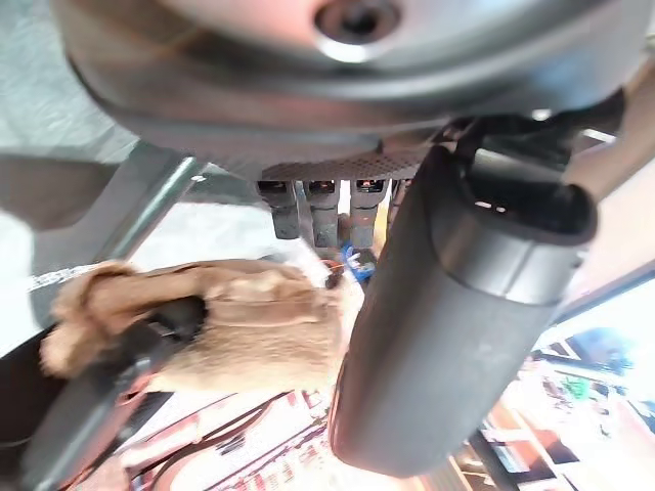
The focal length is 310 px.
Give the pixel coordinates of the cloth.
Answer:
(247,326)

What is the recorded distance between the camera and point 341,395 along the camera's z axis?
94mm

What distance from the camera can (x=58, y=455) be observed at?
0.148m

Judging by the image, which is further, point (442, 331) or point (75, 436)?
point (75, 436)

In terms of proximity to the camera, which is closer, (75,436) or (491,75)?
(491,75)

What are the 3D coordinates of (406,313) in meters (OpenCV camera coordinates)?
(0.014, 0.012, 0.067)

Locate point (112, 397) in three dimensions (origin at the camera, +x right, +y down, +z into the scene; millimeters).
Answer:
(-112, 67, 150)

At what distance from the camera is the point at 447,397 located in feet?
0.238

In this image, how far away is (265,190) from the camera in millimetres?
126

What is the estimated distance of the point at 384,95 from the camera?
0.050m

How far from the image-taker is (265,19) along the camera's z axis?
0.143ft

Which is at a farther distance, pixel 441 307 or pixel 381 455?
pixel 381 455

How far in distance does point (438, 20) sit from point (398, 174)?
0.046 meters

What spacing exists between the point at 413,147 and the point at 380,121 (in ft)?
0.044

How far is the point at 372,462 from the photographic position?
9.4 cm

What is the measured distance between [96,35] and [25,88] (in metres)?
0.738

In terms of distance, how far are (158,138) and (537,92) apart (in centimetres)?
6.8

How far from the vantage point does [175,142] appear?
2.44 inches
